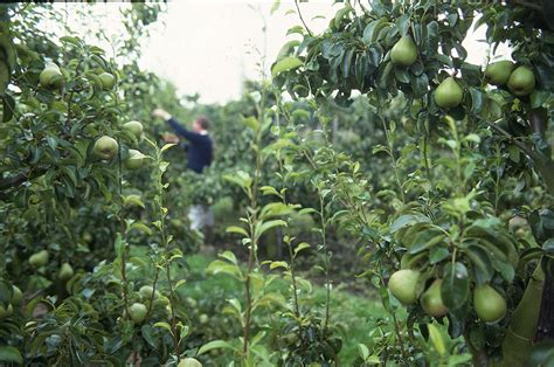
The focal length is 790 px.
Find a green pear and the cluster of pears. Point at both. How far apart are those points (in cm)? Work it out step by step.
Green pear: at (434, 300), depth: about 177.7 cm
Cluster of pears: at (435, 302), depth: about 177.7 cm
Gap across the image: about 0.4 cm
Depth gap = 177.7 - 177.7 = 0.0 cm
Total distance = sqrt(gap across the image^2 + depth gap^2) = sqrt(0.4^2 + 0.0^2) = 0.4 cm
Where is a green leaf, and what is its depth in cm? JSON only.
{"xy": [455, 285], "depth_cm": 169.0}
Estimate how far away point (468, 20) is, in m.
2.302
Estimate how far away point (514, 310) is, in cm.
220.9
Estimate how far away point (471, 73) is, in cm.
219.6
